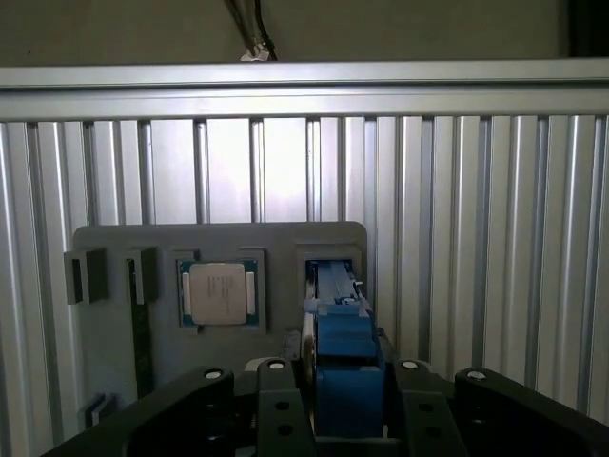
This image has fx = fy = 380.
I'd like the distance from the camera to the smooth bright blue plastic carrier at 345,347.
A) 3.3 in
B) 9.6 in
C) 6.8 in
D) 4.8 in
D
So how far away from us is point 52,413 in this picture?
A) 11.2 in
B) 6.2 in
A
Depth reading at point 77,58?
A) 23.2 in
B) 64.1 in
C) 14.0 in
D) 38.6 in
D
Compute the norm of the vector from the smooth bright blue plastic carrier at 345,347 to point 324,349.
0.3 in.
